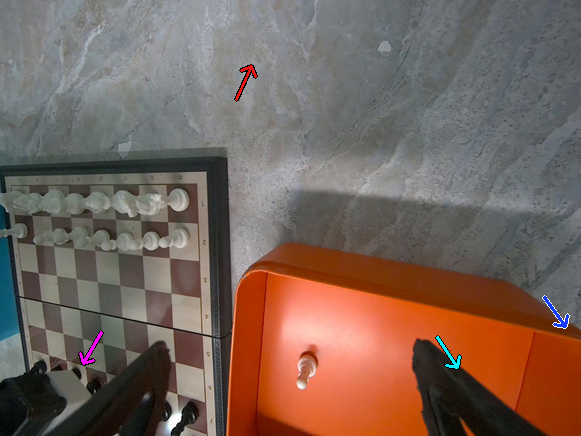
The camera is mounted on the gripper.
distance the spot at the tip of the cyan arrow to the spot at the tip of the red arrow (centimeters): 21
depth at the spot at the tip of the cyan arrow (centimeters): 8
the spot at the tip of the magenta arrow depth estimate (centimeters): 27
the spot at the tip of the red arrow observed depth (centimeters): 19
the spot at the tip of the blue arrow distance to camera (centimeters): 11
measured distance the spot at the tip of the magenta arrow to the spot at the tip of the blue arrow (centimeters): 40
